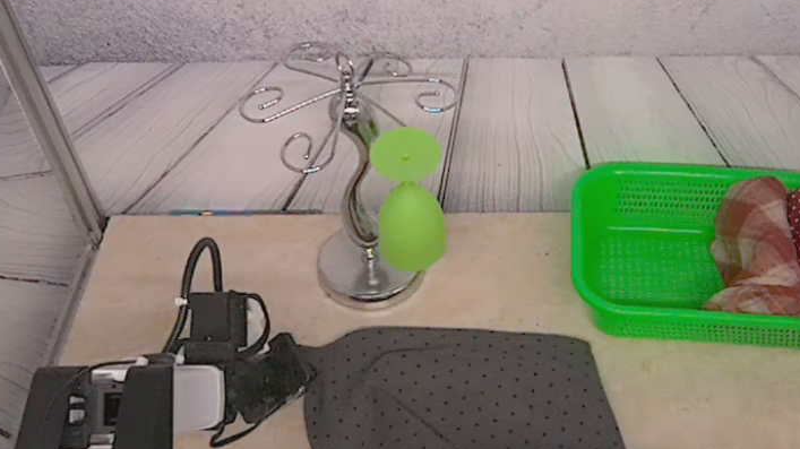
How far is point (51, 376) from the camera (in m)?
0.590
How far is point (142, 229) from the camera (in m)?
1.251
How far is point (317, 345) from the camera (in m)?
1.087
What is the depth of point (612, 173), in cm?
117.2
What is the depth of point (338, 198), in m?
1.064
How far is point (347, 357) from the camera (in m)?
1.049
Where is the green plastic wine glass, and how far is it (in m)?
(410, 233), 0.991 m
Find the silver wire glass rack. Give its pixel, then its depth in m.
(353, 274), 1.167 m
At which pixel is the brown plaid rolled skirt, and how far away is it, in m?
(755, 247), 1.062 m
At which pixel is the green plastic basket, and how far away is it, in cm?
(644, 265), 117.9 cm
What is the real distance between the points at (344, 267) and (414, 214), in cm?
23.1
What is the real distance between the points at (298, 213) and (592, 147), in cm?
44.0
